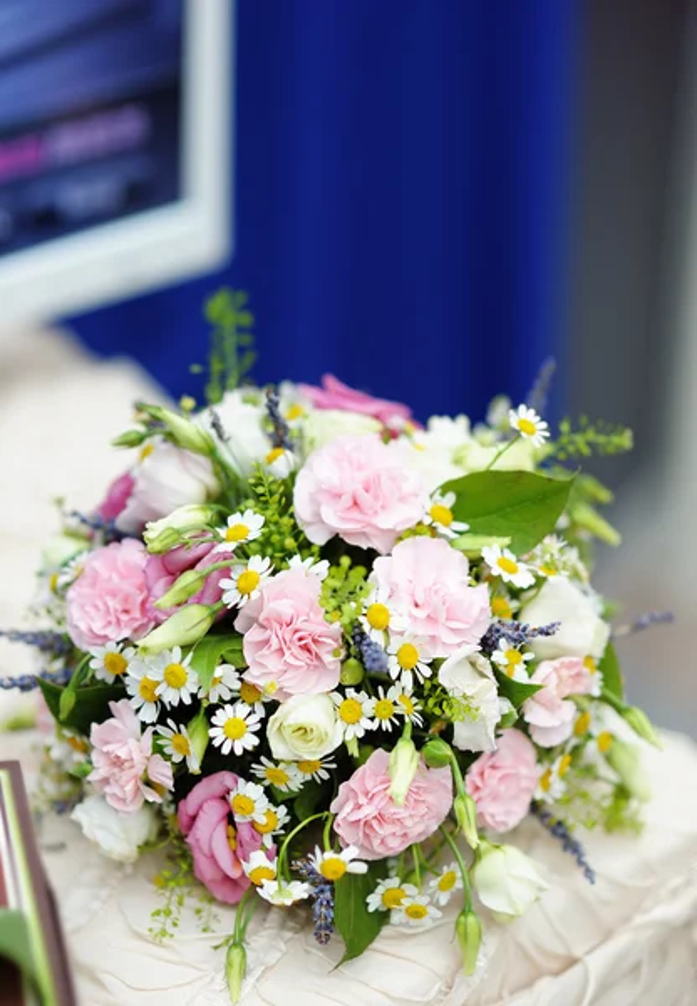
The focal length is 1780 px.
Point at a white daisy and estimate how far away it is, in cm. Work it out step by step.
Position in the image: (175, 678)
Opposite edges: (168, 651), (185, 705)
Apparent span = √((185 - 168)² + (705 - 651)²) = 57 px
Real span ≈ 2.2 cm
Distance = focal length × real span / apparent span = 1780 × 2.2 / 57 = 68.7 cm
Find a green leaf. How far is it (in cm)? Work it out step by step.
Position in the image: (510, 505)
Opposite edges: (439, 490), (563, 508)
Apparent span = √((563 - 439)² + (508 - 490)²) = 125 px
Real span ≈ 5.3 cm
Distance = focal length × real span / apparent span = 1780 × 5.3 / 125 = 75.5 cm
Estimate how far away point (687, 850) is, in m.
0.81
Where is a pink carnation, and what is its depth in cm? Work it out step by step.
Position in the image: (359, 493)
Opposite edges: (295, 492), (426, 493)
Apparent span = √((426 - 295)² + (493 - 492)²) = 131 px
Real span ≈ 5.3 cm
Distance = focal length × real span / apparent span = 1780 × 5.3 / 131 = 72.0 cm
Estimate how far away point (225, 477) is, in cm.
77.5
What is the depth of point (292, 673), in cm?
69.1
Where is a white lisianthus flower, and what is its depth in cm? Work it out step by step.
Position in the image: (476, 696)
Opposite edges: (464, 648), (483, 750)
Apparent span = √((483 - 464)² + (750 - 648)²) = 104 px
Real span ≈ 4.1 cm
Distance = focal length × real span / apparent span = 1780 × 4.1 / 104 = 70.2 cm
